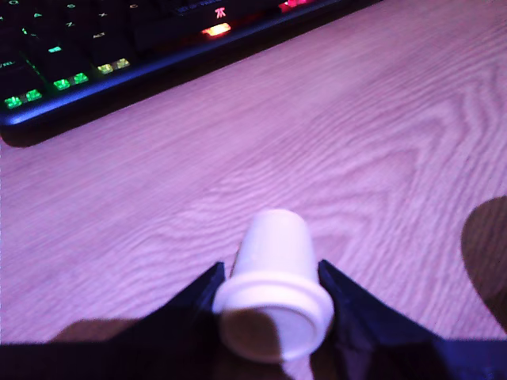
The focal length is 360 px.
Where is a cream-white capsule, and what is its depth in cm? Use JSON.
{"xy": [274, 286], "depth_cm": 9.4}
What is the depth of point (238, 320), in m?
0.10
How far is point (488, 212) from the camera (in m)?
0.16
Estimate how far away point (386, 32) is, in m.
0.28
